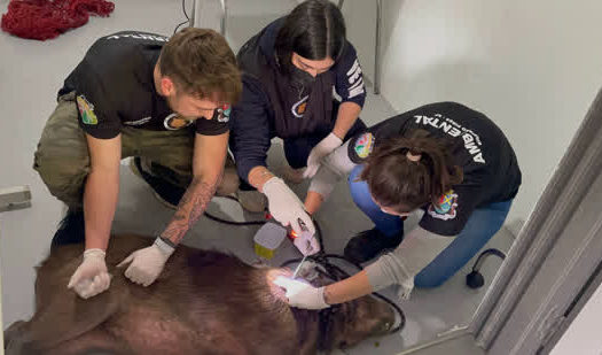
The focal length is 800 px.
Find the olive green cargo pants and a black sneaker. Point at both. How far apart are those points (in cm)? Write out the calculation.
Olive green cargo pants: at (134, 141), depth: about 276.4 cm
Black sneaker: at (369, 245), depth: about 295.4 cm
Offset across the image: about 91.4 cm
Depth offset = 295.4 - 276.4 = 19.0 cm
Distance = sqrt(offset across the image^2 + depth offset^2) = sqrt(91.4^2 + 19.0^2) = 93.4 cm
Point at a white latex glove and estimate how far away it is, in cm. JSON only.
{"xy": [287, 206], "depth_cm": 266.0}
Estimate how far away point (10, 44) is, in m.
3.641
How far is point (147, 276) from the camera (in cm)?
254.3
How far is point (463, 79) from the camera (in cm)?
309.2
